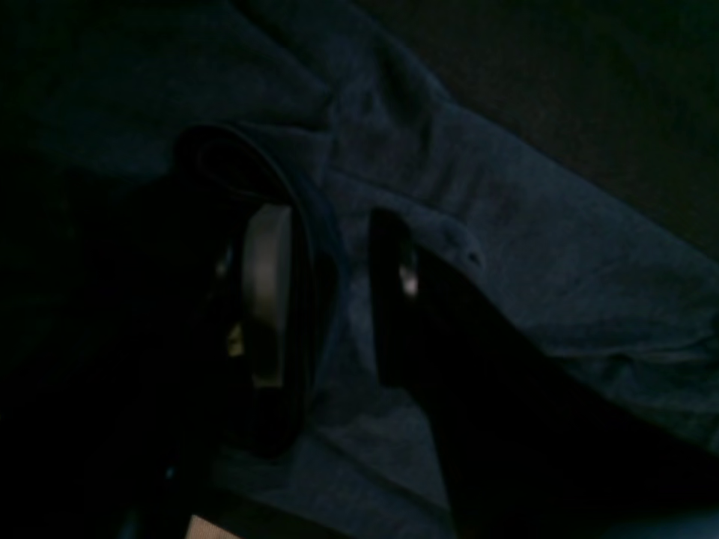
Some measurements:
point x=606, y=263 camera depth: 18.4 cm
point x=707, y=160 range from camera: 18.2 cm
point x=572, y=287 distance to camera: 18.5 cm
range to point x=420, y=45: 15.1 cm
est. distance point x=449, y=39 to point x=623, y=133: 8.1 cm
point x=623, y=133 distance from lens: 17.3 cm
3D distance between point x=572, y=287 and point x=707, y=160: 7.5 cm
